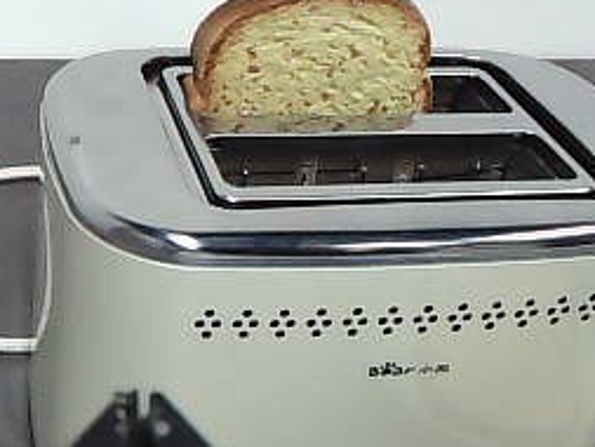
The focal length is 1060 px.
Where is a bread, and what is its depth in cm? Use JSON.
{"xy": [335, 48], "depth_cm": 43.8}
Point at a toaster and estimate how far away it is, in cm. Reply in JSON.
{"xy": [400, 318], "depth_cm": 38.1}
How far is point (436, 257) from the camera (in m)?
0.369
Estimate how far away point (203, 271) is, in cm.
35.7
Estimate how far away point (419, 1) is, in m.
0.919
